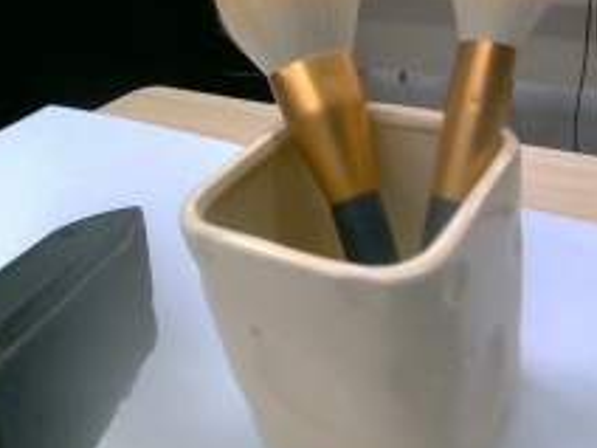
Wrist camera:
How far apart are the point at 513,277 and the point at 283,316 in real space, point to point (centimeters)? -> About 7.3cm, straight-line.
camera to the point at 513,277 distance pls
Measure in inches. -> The camera is 7.2in from the point at 513,277.
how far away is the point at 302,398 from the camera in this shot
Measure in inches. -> Looks like 7.1in.
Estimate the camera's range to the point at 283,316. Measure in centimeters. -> 16.0cm or so.
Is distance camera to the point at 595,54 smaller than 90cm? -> Nope
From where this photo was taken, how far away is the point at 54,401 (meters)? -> The camera is 0.073m from the point at 54,401.
